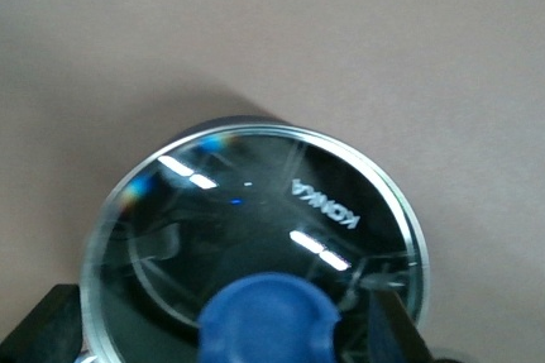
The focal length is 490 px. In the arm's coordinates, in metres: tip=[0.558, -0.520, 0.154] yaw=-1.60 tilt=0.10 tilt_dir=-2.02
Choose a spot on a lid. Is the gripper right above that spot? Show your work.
Lid: at (243, 199)
Spot straight below the gripper: (224, 285)
Error right in the image ~ 0.011 m
Error up in the image ~ 0.021 m
Image right, in the arm's axes = (cos(yaw), sin(yaw)) = (cos(-1.60), sin(-1.60)) = (-0.029, -1.000)
Image up, in the arm's axes = (-sin(yaw), cos(yaw)) = (1.000, -0.029)
Move = error right * image right + error up * image up = 0.011 * (-0.029, -1.000) + 0.021 * (1.000, -0.029) = (0.021, -0.012) m
Target = tip + move = (0.558, -0.520) + (0.021, -0.012) = (0.579, -0.532) m
Length of the move = sqrt(0.021**2 + (-0.012)**2) = 0.024 m
Lined up (within 0.02 m)? 0.024 >= 0.02, so no
